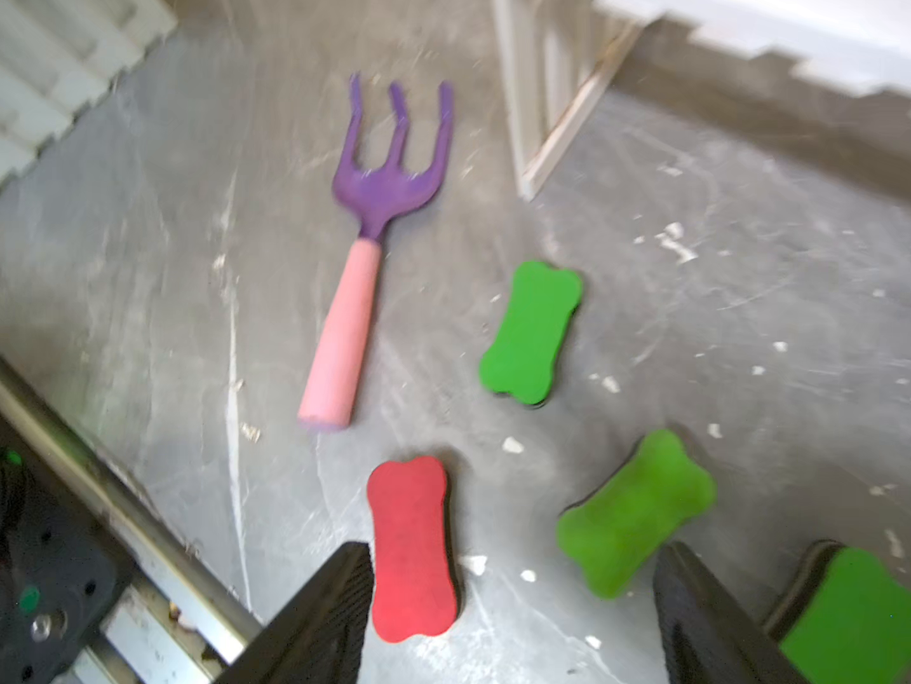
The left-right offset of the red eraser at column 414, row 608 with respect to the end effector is 42mm left.
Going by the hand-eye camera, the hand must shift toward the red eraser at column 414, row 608 down.
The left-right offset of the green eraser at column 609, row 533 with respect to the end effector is 44mm right.
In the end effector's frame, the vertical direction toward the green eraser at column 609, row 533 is down.
